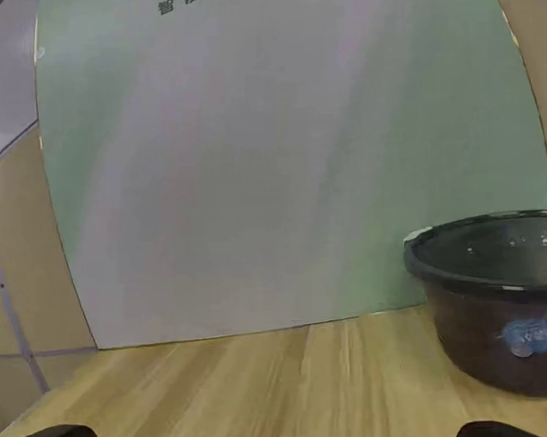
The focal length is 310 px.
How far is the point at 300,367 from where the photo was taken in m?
0.43

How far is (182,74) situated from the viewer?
0.58 meters

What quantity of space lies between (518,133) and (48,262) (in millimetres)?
1149

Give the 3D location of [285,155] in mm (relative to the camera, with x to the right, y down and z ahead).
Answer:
(22, -116, 561)

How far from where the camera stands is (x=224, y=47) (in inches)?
22.20

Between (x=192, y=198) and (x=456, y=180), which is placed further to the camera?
(x=192, y=198)

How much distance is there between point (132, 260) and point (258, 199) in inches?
12.53

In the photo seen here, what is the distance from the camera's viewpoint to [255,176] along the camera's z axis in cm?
57.4

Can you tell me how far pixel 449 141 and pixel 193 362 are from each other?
633 millimetres

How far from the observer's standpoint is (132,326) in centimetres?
66.0

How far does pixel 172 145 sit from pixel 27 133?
0.51 meters

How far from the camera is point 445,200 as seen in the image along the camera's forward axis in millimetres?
509

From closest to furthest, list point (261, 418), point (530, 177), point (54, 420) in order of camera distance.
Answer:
1. point (261, 418)
2. point (54, 420)
3. point (530, 177)

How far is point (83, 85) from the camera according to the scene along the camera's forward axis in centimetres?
63.0

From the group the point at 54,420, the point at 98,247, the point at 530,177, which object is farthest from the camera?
the point at 98,247

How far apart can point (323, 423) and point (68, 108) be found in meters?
0.85

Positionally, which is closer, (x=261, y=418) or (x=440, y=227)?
(x=261, y=418)

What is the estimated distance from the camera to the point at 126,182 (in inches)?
24.64

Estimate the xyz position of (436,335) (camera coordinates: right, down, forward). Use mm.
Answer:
(258, 174, 412)

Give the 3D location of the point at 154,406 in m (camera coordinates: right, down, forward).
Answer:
(-0.190, 0.287, 0.394)

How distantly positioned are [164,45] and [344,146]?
17.28 inches

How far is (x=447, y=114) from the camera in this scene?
494 mm

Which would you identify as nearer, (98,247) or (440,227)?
(440,227)
